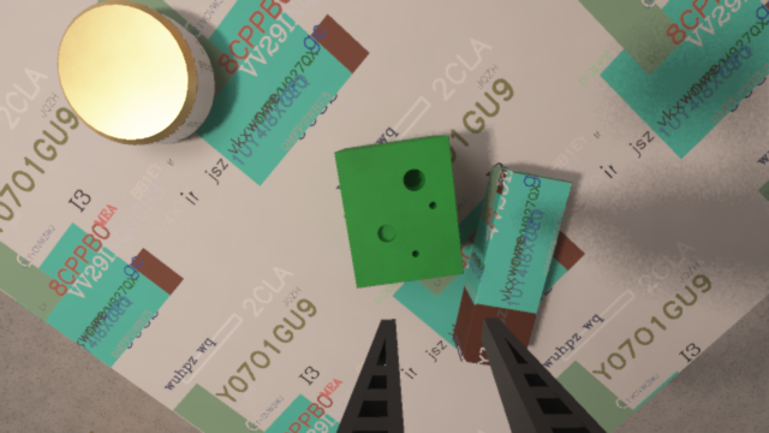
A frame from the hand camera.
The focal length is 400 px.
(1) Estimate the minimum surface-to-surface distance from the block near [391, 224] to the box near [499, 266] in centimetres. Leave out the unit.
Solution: 2.0
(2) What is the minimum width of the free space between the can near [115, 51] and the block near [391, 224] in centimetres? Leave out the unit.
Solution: 9.5
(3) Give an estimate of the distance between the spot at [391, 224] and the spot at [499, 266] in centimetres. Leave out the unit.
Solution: 8.6
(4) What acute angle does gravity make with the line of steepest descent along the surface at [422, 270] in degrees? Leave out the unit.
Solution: 90
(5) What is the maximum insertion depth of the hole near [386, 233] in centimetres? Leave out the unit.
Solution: 0.4
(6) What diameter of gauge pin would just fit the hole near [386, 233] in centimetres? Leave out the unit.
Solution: 1.1
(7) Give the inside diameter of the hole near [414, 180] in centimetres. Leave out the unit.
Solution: 1.3
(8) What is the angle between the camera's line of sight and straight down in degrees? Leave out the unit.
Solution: 12
